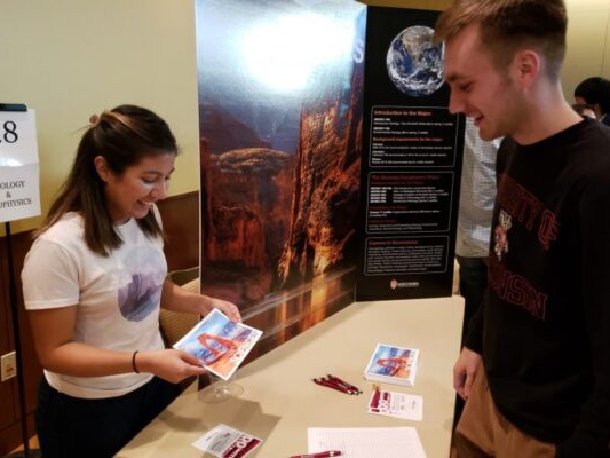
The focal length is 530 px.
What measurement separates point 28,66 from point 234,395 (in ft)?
5.22

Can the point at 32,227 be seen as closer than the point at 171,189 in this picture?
Yes

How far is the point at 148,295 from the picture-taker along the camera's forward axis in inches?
56.0

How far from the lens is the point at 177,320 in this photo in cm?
187

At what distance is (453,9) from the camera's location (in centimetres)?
110

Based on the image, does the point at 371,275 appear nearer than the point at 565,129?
No

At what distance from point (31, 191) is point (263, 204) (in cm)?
99

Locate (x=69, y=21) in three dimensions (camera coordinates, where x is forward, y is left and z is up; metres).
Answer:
(2.31, 1.02, 0.90)

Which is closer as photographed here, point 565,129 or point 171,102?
point 565,129

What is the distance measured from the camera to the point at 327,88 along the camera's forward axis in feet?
6.04

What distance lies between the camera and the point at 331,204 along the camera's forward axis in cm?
201

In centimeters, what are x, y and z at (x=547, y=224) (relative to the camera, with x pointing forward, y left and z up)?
(98, -45, 1)

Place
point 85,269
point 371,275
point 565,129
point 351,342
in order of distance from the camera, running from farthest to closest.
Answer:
1. point 371,275
2. point 351,342
3. point 85,269
4. point 565,129

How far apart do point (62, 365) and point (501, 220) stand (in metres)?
1.05

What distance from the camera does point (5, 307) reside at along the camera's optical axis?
2270mm

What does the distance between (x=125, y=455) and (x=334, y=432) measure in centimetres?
52

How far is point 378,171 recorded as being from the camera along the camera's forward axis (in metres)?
2.17

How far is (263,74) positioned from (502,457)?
119 cm

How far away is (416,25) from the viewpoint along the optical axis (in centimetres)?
208

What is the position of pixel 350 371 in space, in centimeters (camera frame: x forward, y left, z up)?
(171, -15, -46)

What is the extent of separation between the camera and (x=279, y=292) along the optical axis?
72.8 inches

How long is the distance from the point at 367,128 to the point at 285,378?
103 cm

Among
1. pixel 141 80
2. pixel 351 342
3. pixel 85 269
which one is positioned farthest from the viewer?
pixel 141 80
